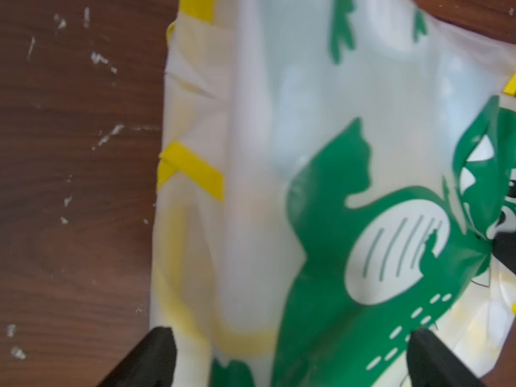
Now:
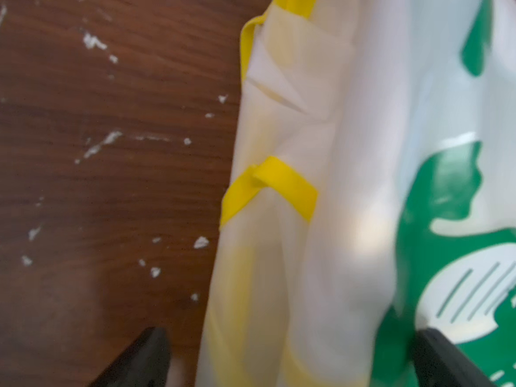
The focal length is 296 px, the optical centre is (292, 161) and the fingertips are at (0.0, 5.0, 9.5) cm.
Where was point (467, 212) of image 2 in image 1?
[368, 182]
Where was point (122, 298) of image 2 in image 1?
[132, 247]
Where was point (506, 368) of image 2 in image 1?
[424, 304]
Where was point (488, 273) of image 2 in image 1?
[398, 229]
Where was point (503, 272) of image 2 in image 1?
[413, 226]
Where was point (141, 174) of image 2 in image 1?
[140, 156]
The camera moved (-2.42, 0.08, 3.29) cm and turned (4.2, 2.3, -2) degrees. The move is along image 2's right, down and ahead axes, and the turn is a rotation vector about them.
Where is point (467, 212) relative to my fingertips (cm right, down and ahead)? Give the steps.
Match in image 1: (368, 182)
Lens distortion: small
With the camera's turn undone = (368, 182) rotated by (-4.2, -2.3, 2) degrees = (355, 206)
Disparity in x = 355 - 467 = -112 px
Pixels from centre = 355 - 292 = 63 px
Depth = (focal length * move right - pixels from centre * move ahead) / disparity = (296 * (-2.42) - 63 * 3.29) / (-112) = (-716.32 - 207.27) / (-112) = -923.59 / (-112) = 8.2 cm
Right of the camera = (x - centre x) * depth / focal length = (467 - 292) * 8.2 / 296 = 4.8 cm
Down from the camera = (y - centre y) * depth / focal length = (212 - 161) * 8.2 / 296 = 1.4 cm
From the fingertips = (right, down, depth) - fingertips = (4.8, 1.4, 8.2) - (0.0, 5.0, 9.5) = (4.8, -3.6, -1.3) cm
Between the fingers? no
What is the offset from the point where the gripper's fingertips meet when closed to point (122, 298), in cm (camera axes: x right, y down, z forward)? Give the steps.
Match in image 1: (132, 247)
Lens distortion: small
With the camera's turn undone = (132, 247) rotated by (-4.2, -2.3, 2) degrees = (109, 267)
Disparity in y = 267 - 298 = -31 px
Pixels from centre = 267 - 161 = 106 px
Depth = (focal length * move down - pixels from centre * move ahead) / disparity = (296 * 0.08 - 106 * 3.29) / (-31) = (23.68 - 348.74) / (-31) = -325.06 / (-31) = 10.5 cm
Right of the camera: about -6.1 cm
Down from the camera: about 4.5 cm
From the fingertips = (right, down, depth) - fingertips = (-6.1, 4.5, 10.5) - (0.0, 5.0, 9.5) = (-6.1, -0.5, 1.0) cm
Between the fingers? no
